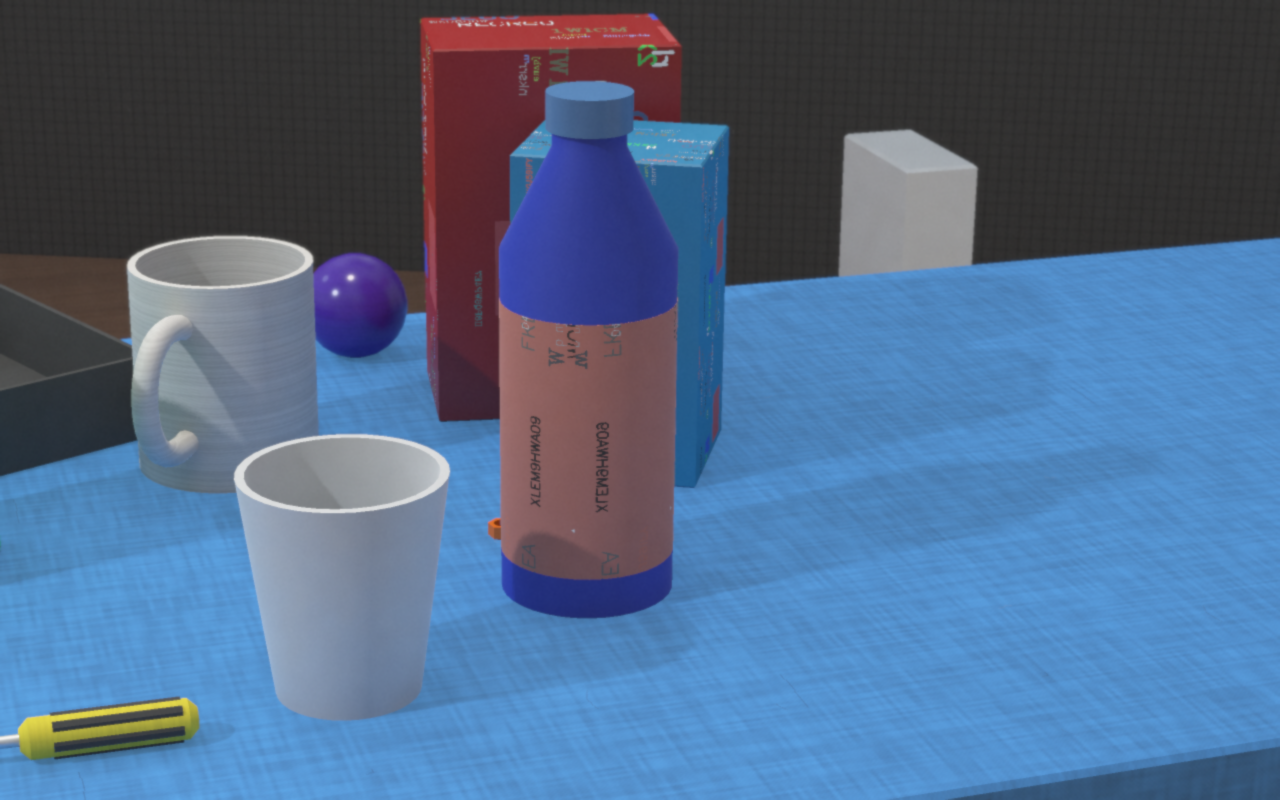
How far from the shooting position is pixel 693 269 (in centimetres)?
94.8

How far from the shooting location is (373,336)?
110.5 cm

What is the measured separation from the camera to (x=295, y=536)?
75.8 centimetres

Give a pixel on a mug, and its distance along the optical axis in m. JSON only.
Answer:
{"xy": [220, 356], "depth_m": 0.949}

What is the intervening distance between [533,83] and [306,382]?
0.506 feet

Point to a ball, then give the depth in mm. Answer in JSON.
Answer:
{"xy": [357, 305], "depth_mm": 1097}

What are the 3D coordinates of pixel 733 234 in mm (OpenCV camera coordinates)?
(169, -299, 4421)

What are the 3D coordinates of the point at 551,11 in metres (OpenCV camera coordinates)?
(-0.156, -0.686, 4.318)

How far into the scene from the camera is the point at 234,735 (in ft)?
2.549

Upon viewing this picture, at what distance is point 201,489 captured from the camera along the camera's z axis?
0.968 m

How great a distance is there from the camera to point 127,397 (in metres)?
1.013

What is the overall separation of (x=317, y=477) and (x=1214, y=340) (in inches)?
20.53

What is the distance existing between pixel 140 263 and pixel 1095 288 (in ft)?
1.658

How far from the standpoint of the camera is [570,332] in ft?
2.713

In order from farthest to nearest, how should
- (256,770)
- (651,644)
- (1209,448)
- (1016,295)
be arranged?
(1016,295), (1209,448), (651,644), (256,770)

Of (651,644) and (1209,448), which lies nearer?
(651,644)

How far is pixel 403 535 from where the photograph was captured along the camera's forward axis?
765mm

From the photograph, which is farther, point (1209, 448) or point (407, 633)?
point (1209, 448)

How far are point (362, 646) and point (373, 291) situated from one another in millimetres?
350
